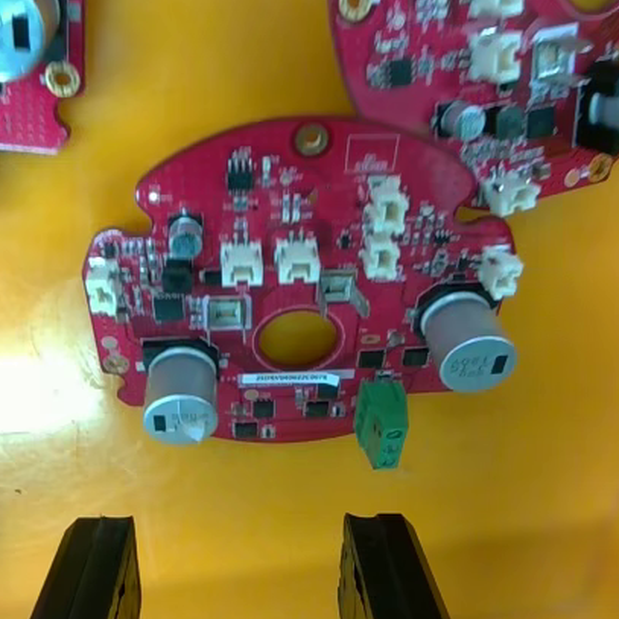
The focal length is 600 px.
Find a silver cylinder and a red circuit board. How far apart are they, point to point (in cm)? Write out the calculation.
Silver cylinder: pixel (464, 339), depth ≈ 12.1 cm
Red circuit board: pixel (269, 192), depth ≈ 11.7 cm
Gap in the image plane ≈ 5.0 cm
Depth gap = 12.1 - 11.7 = 0.4 cm
Straight-line distance = √(gap in the image plane² + depth gap²) = √(5.0² + 0.4²) = 5.0 cm
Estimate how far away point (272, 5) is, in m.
0.112
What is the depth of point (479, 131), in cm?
11.4
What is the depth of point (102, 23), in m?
0.110
